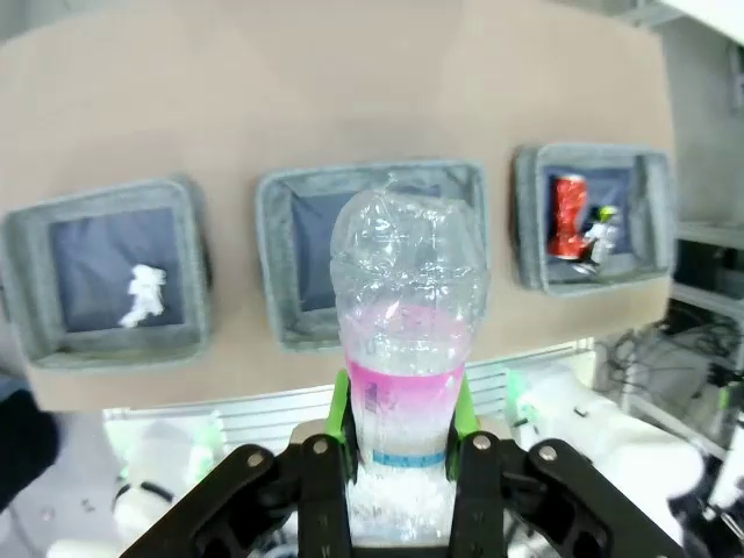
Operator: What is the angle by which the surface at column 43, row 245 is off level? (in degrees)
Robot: 19°
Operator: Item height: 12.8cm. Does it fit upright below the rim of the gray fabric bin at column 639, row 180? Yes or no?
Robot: no
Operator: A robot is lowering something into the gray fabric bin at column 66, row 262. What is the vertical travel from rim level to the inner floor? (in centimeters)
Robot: 8.0cm
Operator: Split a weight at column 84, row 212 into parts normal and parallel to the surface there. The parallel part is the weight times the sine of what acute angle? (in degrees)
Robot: 19°
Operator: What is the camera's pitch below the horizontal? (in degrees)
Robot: 73°
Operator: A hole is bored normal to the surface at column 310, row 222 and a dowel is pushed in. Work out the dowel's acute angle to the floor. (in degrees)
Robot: 88°
